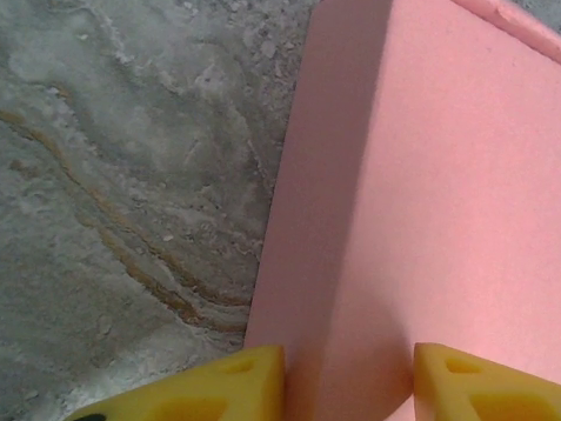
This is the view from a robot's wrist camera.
The paper box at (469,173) relative to the end effector axis, up/down, as seen from the wrist camera (m)? Answer in JSON. Positive means up.
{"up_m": 0.033}
The paper box sideways from the fingers: how far (m)? Answer in JSON. Use signs: + is right.
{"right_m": 0.026}
How far must the end effector move forward until its tips are level with the paper box (m)? Answer in JSON.
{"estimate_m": 0.024}
